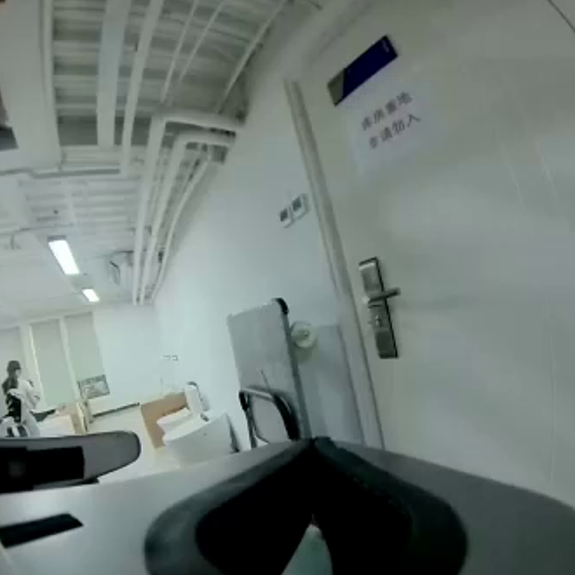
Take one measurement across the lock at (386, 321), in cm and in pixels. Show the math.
Actual span ~ 32.1 cm
Endpoints: (374, 259), (393, 358)
Span in the image = sqrt((393 - 374)**2 + (358 - 259)**2) = 101 px
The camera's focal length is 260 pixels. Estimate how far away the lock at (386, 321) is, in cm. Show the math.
Distance from the camera = focal length * actual span / span in the image = 260 * 32.1 / 101 = 82.6 cm
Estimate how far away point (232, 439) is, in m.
2.409
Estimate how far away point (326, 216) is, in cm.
94.9
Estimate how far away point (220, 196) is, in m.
1.733
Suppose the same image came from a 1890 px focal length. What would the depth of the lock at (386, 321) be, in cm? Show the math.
Distance from the camera = focal length * actual span / span in the image = 1890 * 32.1 / 101 = 600.7 cm
